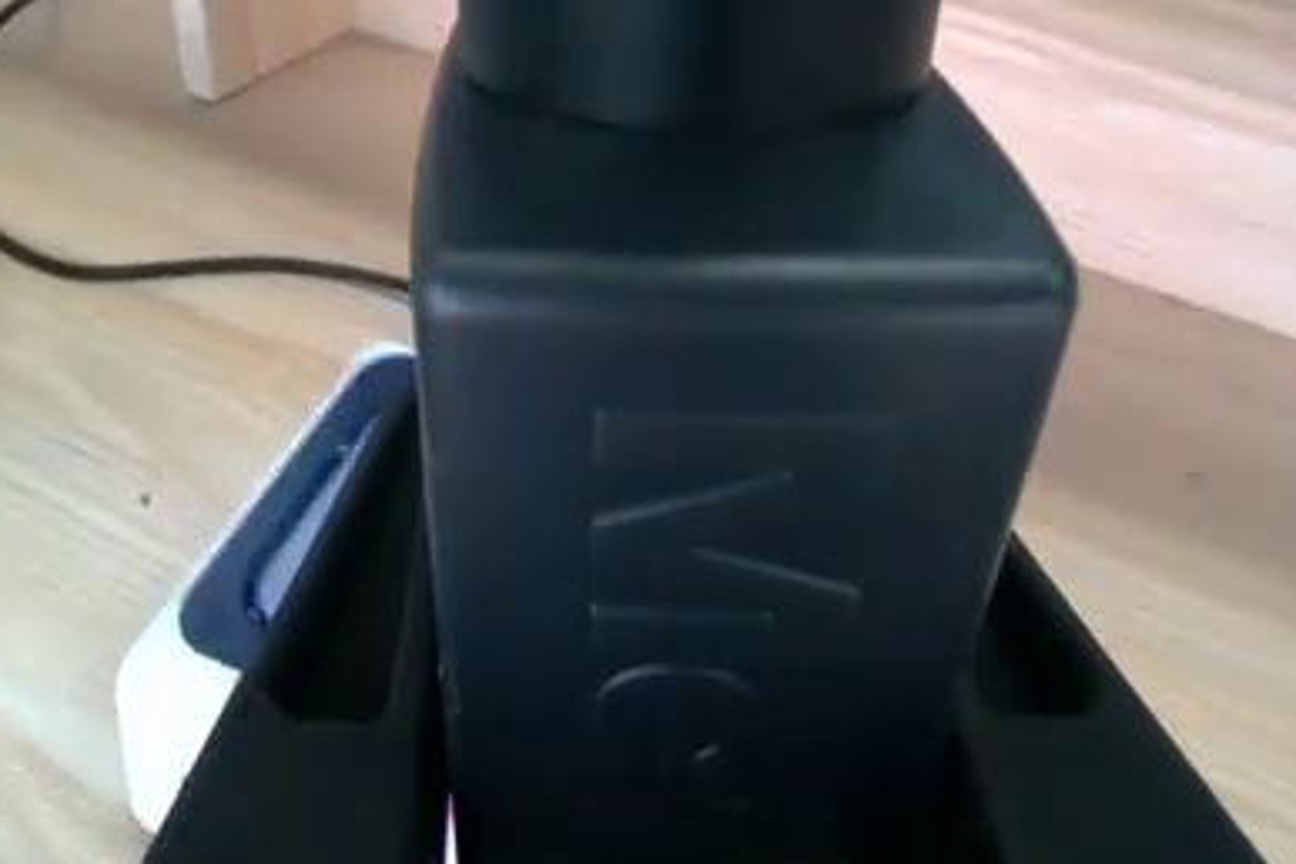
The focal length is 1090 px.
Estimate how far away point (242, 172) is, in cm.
45.3
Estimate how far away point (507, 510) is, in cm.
6.5
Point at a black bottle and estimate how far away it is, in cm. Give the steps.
Location: (745, 276)
Opposite edges: (423, 405), (1046, 405)
Apparent span = 1046 − 423 = 623 px
Real span ≈ 3.5 cm
Distance from the camera = focal length × real span / apparent span = 1090 × 3.5 / 623 = 6.1 cm
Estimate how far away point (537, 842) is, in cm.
8.2
